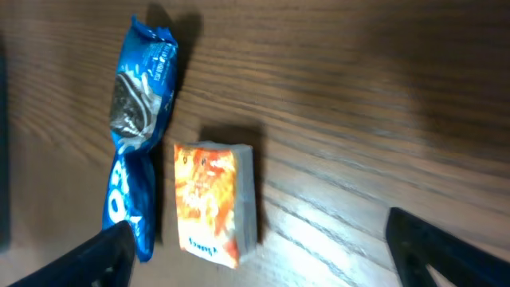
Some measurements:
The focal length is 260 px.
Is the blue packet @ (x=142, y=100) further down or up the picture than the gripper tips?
up
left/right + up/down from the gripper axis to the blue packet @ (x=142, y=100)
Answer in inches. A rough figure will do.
3 inches left / 1 inch up
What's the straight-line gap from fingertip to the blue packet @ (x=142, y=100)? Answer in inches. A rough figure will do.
5 inches
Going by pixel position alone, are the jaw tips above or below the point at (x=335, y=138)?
below
